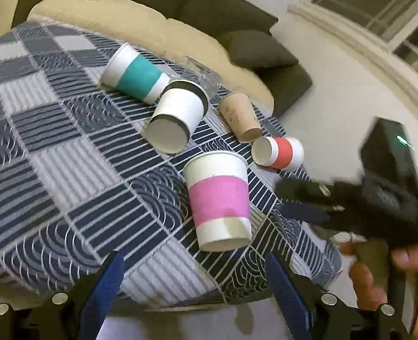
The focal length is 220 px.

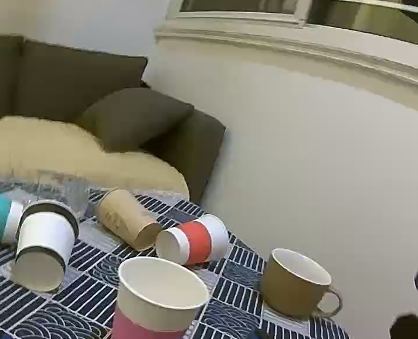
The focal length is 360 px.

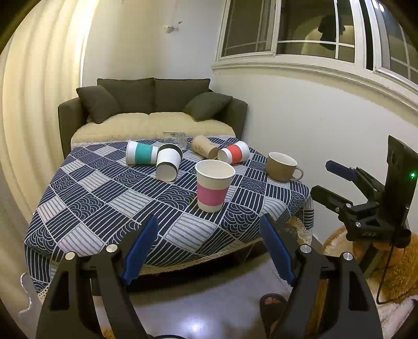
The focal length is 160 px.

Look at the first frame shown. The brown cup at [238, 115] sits 41.7 centimeters from the camera.
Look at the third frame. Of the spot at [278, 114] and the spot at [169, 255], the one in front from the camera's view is the spot at [169, 255].
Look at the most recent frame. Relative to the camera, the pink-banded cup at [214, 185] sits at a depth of 29.0 centimeters.
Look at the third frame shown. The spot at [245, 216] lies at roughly 33.9 centimeters from the camera.
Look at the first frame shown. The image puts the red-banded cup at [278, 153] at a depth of 40.2 centimeters.
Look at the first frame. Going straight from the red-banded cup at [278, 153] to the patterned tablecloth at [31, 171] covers 38.2 centimeters.
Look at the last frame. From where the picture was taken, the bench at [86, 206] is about 27.4 centimeters away.
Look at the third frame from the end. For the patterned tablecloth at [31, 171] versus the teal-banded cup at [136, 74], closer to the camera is the patterned tablecloth.
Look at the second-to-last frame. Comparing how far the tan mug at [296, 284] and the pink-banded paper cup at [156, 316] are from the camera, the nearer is the pink-banded paper cup.
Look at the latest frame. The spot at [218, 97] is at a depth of 113.9 centimeters.
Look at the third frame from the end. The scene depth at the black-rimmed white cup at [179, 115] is 26.7 centimeters.
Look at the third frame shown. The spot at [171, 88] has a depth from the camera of 129.1 centimeters.
